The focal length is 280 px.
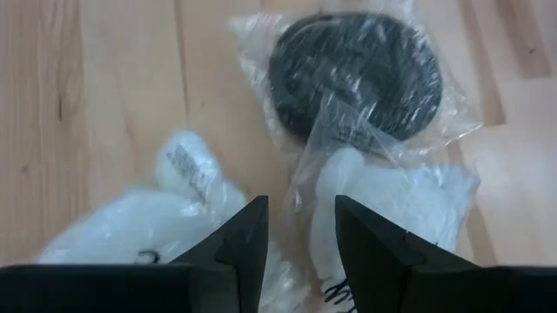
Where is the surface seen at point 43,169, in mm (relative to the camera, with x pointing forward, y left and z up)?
(119, 101, -4)

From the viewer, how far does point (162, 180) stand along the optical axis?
0.339 ft

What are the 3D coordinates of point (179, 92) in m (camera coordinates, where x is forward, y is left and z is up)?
(0.135, 0.048, 0.032)

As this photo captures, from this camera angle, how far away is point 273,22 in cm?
15.0

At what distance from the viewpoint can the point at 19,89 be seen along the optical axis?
0.404 feet

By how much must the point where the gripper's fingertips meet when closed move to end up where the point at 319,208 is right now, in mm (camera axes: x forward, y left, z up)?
(4, -6, -1)

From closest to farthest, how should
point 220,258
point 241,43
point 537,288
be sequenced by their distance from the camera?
point 537,288 → point 220,258 → point 241,43

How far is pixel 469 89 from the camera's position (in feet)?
0.543

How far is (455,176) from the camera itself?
5.13 inches

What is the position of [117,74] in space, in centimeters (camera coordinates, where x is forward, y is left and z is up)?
(13.2, 7.7, 4.0)

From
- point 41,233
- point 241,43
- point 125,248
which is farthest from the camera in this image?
point 241,43

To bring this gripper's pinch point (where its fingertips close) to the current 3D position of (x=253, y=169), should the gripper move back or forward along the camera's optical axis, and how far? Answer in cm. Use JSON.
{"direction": "forward", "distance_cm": 2.5}

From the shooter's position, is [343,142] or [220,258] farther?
[343,142]

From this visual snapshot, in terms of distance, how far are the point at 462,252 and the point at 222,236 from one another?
13.6 cm

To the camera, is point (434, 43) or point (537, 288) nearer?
point (537, 288)

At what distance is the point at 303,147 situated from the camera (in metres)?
0.137

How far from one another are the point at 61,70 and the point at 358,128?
139 millimetres

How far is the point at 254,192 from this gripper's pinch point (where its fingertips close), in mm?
32

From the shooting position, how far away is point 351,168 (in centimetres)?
11.6

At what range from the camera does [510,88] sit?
17.2cm

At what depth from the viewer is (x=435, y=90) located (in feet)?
0.510

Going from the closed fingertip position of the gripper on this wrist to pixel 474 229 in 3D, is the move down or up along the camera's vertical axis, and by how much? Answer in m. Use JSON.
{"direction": "down", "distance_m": 0.018}

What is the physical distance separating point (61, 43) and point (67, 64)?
0.011 m

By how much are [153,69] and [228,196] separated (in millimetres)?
75

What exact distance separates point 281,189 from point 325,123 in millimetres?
38

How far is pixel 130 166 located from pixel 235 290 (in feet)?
0.312

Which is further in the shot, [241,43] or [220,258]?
[241,43]
